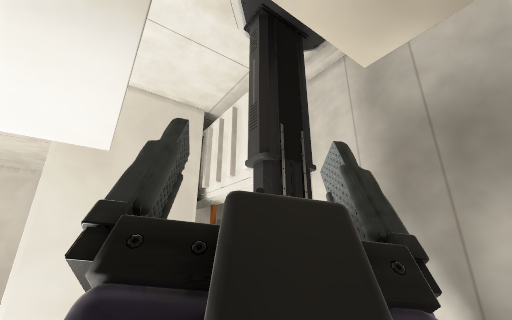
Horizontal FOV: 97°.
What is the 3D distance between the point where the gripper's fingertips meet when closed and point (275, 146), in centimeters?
53.6

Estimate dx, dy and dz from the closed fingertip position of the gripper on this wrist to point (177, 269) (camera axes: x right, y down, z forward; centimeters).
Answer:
(-2.3, 3.7, -9.8)

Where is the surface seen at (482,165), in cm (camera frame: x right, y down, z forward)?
(71.9, 1.7, 72.9)

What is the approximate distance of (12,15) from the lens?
7.50 inches

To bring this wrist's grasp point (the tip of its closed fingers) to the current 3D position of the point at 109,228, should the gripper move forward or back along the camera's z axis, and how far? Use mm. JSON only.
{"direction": "back", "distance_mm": 81}

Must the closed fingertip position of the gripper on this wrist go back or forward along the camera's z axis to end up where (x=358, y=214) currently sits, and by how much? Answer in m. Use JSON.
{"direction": "back", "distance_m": 0.052}

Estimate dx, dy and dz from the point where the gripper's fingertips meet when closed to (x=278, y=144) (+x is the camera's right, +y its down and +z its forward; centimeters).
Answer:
(6.6, -3.9, 54.0)

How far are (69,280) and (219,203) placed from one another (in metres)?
1.091

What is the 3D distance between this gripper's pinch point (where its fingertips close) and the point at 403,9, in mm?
187

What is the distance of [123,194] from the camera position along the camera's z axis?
0.291ft

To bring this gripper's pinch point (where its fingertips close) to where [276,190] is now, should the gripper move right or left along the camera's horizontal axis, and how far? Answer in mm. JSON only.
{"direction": "right", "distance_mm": 56}

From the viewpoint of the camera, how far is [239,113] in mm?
1581

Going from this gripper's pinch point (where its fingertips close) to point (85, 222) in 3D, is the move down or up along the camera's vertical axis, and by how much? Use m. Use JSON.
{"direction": "down", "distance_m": 0.029}

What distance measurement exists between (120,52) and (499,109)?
1027 mm

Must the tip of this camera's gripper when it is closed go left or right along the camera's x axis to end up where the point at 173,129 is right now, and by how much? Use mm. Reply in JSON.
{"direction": "left", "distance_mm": 50}

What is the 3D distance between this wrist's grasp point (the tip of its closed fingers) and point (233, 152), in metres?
1.354

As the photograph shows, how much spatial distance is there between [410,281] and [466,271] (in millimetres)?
939

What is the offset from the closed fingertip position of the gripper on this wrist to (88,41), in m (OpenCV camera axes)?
(-0.160, -0.103, 0.057)

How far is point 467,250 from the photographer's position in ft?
2.362

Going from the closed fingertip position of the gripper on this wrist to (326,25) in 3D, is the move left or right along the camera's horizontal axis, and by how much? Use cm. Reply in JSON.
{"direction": "right", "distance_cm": 6.6}
